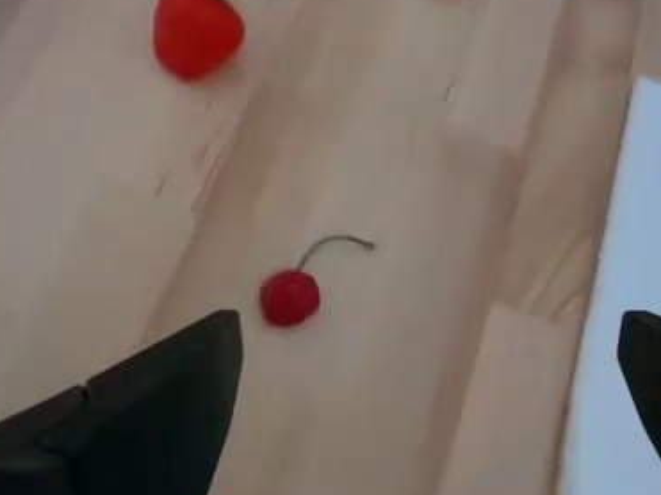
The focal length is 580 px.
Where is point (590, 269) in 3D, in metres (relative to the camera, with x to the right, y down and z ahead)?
(0.133, 0.011, 0.284)

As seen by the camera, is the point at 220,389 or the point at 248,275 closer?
the point at 220,389

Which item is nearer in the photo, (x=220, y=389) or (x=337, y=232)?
(x=220, y=389)

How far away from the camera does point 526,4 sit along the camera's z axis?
0.324 meters

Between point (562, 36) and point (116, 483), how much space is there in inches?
13.16

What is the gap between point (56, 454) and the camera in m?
0.061

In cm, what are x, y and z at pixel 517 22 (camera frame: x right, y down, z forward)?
(10.7, -12.8, 31.8)

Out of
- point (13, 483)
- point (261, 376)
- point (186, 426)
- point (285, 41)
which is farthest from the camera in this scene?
point (285, 41)

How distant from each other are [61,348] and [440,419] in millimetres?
159

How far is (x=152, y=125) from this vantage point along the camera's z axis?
266 millimetres

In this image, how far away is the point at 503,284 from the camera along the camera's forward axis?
274 millimetres

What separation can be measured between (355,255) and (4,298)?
0.143m

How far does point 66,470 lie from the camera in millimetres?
60

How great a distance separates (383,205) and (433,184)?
2.9 cm

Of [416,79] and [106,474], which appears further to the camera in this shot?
[416,79]

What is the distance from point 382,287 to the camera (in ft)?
0.864

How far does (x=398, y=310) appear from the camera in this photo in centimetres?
26.1

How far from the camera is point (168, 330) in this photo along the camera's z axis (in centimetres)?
24.4

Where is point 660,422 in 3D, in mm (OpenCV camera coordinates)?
(54, 29, 90)

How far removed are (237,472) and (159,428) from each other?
170 millimetres

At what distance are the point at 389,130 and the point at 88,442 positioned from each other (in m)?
0.242

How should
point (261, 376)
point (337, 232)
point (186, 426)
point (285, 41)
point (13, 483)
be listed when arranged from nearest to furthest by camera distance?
1. point (13, 483)
2. point (186, 426)
3. point (261, 376)
4. point (337, 232)
5. point (285, 41)

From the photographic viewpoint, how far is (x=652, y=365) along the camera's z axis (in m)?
0.092
